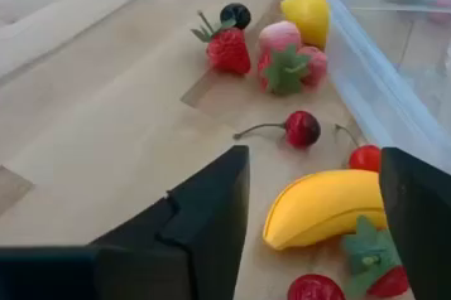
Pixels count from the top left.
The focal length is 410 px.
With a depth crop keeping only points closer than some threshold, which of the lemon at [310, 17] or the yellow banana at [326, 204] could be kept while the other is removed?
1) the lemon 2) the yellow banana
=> 2
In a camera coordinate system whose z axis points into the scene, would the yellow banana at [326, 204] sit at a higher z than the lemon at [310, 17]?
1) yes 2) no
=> 2
